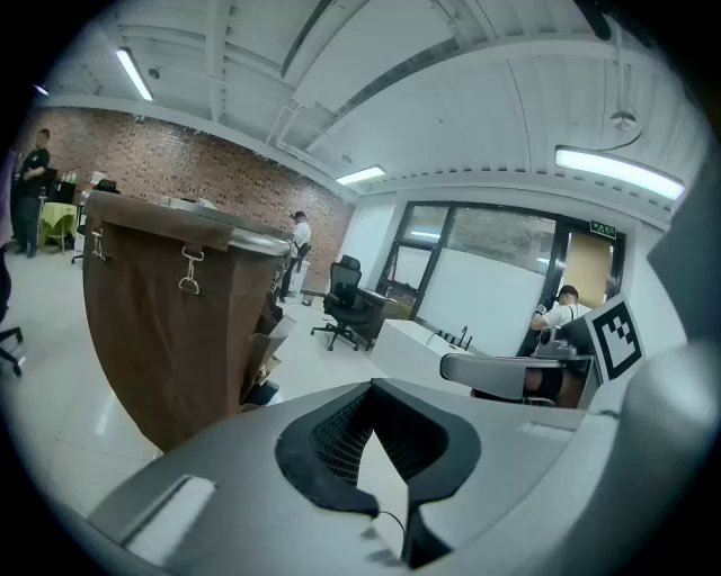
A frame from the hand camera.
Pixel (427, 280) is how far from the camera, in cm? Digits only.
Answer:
258.0
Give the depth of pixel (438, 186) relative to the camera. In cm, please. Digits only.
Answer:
221.2
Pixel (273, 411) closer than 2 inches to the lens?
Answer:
no
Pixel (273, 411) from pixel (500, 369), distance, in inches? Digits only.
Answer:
6.3
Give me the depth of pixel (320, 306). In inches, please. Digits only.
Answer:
124.6
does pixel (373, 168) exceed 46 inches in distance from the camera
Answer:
yes
